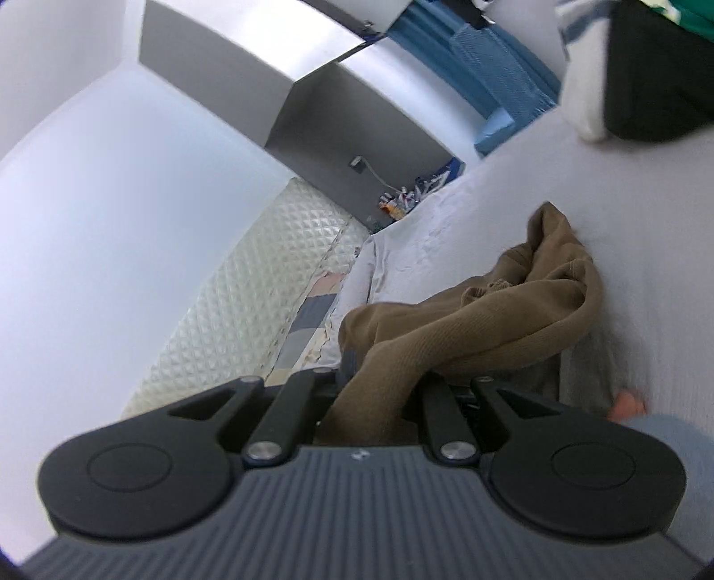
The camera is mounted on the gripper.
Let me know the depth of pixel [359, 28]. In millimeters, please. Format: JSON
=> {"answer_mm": 1773}
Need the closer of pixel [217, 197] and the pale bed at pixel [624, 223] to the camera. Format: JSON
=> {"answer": "pale bed at pixel [624, 223]"}
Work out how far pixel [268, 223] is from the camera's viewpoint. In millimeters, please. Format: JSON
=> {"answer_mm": 1473}
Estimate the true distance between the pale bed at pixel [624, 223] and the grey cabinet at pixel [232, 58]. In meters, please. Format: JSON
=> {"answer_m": 1.615}
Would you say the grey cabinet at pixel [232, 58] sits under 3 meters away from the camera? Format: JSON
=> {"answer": true}
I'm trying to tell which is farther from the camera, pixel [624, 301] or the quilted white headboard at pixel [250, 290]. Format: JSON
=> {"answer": "quilted white headboard at pixel [250, 290]"}
